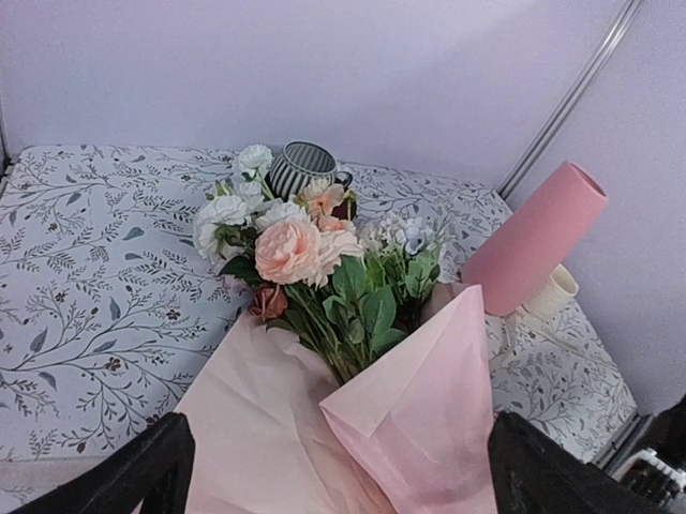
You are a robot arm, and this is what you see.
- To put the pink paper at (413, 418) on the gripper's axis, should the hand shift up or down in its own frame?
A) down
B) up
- A
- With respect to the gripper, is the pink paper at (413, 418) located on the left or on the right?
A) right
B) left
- A
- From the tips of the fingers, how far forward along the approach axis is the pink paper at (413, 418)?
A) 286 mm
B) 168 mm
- B
